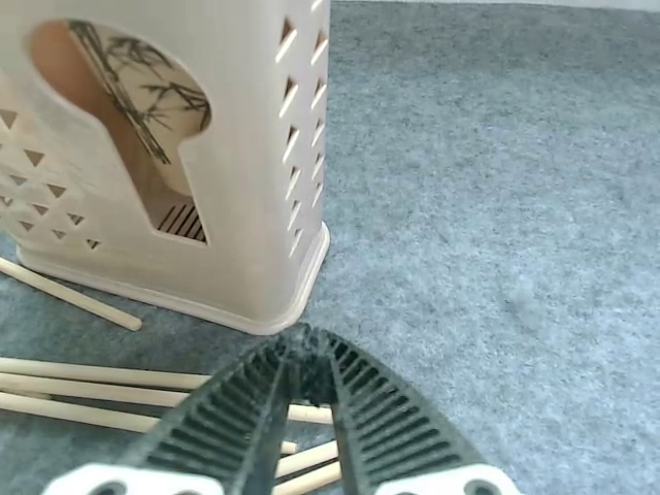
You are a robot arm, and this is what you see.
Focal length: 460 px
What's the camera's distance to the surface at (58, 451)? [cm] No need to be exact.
~17 cm
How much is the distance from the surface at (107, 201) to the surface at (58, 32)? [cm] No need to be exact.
~6 cm
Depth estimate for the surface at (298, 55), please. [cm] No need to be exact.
~13 cm
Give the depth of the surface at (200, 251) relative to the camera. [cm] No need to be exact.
~17 cm
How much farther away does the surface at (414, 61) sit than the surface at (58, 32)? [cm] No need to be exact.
~23 cm
